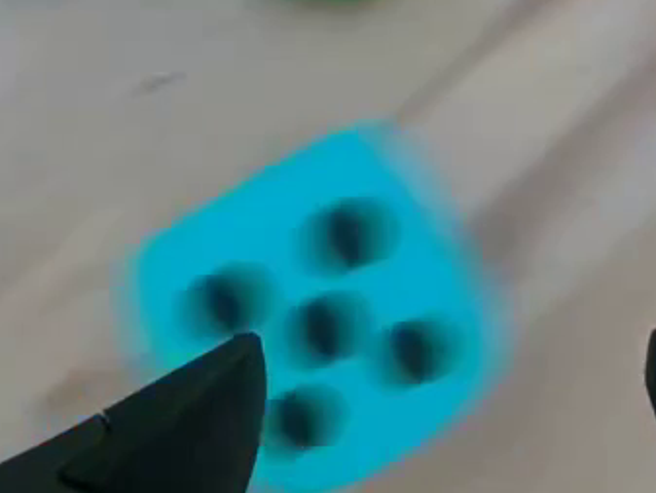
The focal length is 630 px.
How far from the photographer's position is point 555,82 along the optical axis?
0.23 m

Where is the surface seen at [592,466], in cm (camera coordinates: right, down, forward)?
(10.8, 9.0, 24.6)

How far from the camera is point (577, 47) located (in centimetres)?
22.3

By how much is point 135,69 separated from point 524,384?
0.18 meters

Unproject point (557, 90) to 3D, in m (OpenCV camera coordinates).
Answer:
(0.085, -0.058, 0.225)

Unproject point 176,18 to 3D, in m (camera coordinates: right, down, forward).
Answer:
(-0.052, -0.079, 0.223)

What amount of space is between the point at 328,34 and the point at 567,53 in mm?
88

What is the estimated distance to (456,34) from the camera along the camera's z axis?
0.22 metres

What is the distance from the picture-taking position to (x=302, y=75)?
8.86 inches

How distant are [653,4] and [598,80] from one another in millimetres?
34

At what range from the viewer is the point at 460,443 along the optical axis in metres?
0.24

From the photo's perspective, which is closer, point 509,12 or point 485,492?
point 509,12

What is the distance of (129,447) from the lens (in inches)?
2.71

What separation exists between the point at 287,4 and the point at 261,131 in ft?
0.15

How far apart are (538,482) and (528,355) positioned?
0.05 metres

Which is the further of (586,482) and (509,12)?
(586,482)

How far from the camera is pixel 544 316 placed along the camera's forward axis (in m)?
0.24

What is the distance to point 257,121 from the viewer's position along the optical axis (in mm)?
227

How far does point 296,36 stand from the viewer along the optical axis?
22.3 centimetres

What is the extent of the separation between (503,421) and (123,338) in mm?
147
